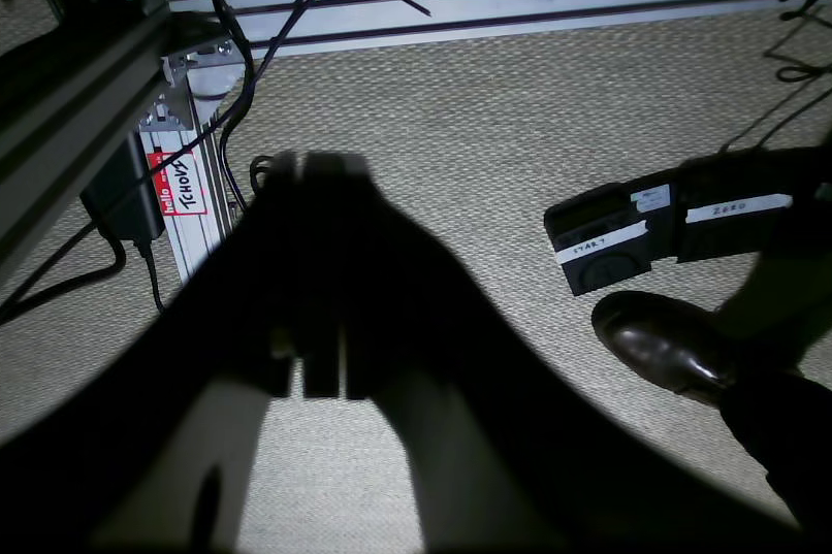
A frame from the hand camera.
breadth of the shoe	112 millimetres
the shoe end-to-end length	193 millimetres
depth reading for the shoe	713 millimetres
